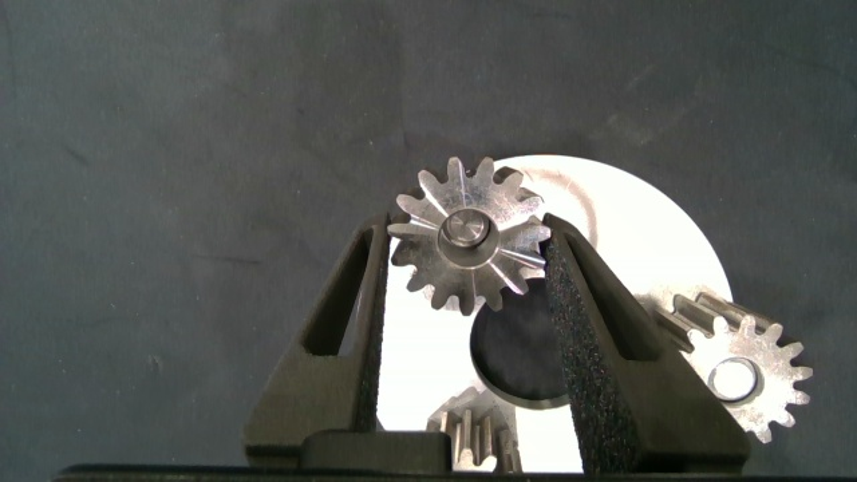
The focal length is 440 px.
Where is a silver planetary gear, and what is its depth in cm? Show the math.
Pixel: (472, 234)
Edge pixels: (400, 244), (543, 225)
Apparent span = √((543 − 400)² + (244 − 225)²) = 144 px
Physical span ≈ 3.8 cm
Distance from the camera = focal length × physical span ÷ apparent span = 440 × 3.8 ÷ 144 = 11.6 cm
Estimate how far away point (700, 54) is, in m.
0.15
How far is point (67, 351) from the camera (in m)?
0.19
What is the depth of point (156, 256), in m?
0.18
